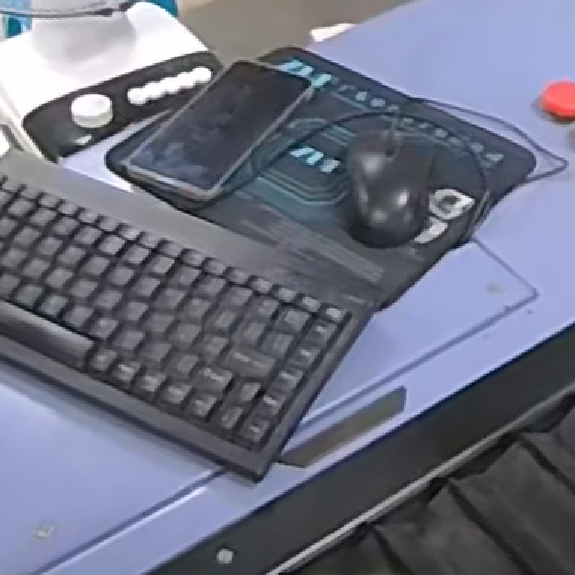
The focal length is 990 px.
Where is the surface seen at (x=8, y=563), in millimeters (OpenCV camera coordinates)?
(-136, 135, 495)

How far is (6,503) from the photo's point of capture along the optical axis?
515mm

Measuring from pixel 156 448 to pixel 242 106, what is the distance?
309mm

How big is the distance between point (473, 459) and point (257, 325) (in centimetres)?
14.5

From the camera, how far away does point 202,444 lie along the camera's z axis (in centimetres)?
54.0

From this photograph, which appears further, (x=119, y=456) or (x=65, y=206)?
(x=65, y=206)

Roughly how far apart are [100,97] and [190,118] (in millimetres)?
432

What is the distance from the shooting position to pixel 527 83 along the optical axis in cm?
82.9

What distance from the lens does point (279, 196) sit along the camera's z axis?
0.701 m

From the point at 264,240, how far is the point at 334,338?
0.103 meters

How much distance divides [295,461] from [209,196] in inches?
9.00

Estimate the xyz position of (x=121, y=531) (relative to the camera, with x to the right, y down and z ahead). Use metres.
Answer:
(-0.084, 0.124, 0.514)

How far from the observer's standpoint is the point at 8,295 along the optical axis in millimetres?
611

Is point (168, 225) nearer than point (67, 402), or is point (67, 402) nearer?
point (67, 402)

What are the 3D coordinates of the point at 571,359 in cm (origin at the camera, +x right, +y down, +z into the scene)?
(17.1, 4.4, 59.6)

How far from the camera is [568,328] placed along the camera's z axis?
61.2 centimetres

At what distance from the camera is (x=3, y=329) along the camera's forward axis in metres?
0.593

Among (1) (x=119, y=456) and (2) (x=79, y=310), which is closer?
(1) (x=119, y=456)

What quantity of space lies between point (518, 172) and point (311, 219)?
159 millimetres

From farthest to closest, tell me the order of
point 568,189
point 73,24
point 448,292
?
point 73,24, point 568,189, point 448,292

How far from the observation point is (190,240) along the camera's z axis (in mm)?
639

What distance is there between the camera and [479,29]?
873 mm

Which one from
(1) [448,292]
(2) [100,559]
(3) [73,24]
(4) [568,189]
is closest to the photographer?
(2) [100,559]
